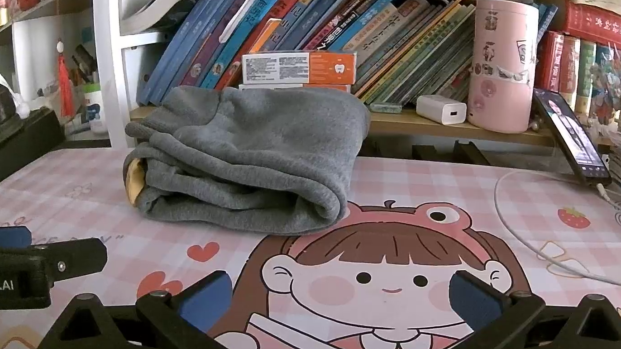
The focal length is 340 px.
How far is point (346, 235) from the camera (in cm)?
25.6
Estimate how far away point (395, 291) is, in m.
0.201
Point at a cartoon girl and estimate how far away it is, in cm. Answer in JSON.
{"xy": [378, 277], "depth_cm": 21.3}
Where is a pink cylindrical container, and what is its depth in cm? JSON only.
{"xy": [504, 64], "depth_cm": 33.7}
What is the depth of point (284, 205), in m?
0.245
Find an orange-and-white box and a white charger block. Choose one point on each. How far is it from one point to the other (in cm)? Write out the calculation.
Orange-and-white box: pixel (298, 68), depth ~ 39.6 cm
White charger block: pixel (441, 110), depth ~ 38.5 cm
Gap in the image plane ~ 18.1 cm
Depth gap = 39.6 - 38.5 = 1.1 cm
Total distance = sqrt(gap in the image plane**2 + depth gap**2) = sqrt(18.1**2 + 1.1**2) = 18.1 cm
